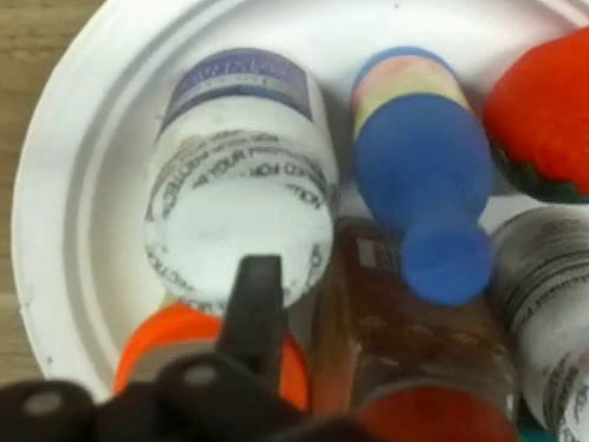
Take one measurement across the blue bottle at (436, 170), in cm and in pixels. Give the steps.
Physical size ≈ 3.1 cm
Endpoints: (367, 205), (487, 145)
Size in the image = √((487 − 367)² + (205 − 145)²) = 134 px
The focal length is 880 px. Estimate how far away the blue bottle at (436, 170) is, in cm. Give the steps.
Distance = focal length × physical size ÷ size in the image = 880 × 3.1 ÷ 134 = 20.4 cm
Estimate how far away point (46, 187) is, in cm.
24.9
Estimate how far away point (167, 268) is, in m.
0.185
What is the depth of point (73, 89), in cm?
24.1
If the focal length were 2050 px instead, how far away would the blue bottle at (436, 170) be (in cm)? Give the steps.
Distance = focal length × physical size ÷ size in the image = 2050 × 3.1 ÷ 134 = 47.4 cm
